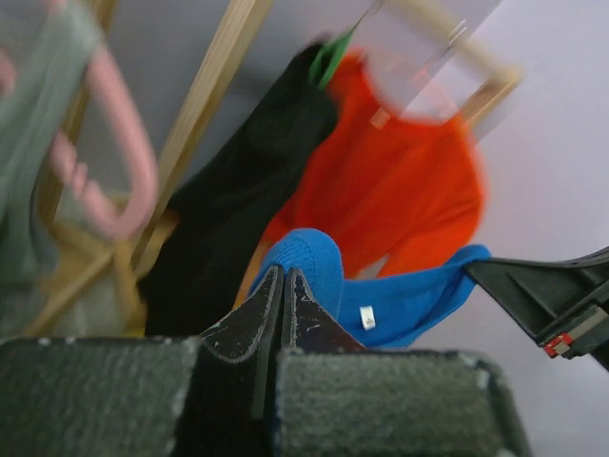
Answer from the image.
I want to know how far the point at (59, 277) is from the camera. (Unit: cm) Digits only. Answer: 58.5
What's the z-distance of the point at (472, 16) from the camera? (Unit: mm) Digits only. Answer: 663
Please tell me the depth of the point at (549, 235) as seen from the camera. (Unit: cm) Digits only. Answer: 68.5
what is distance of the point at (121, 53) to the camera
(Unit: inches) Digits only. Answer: 19.9
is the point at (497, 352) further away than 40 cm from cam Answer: Yep.
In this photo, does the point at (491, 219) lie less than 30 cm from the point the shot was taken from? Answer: Nope.
